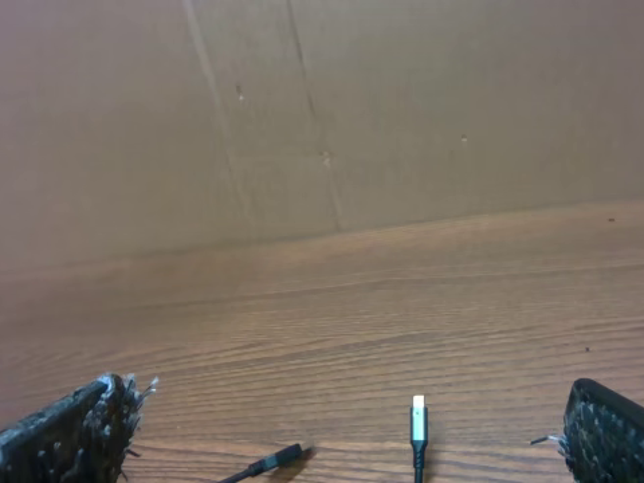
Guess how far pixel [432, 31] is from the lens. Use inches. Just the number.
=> 20.4
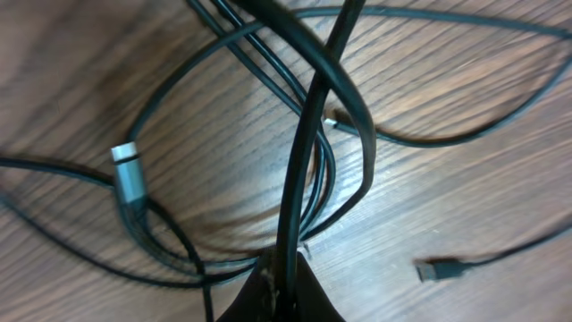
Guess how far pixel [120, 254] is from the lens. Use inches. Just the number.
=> 7.1
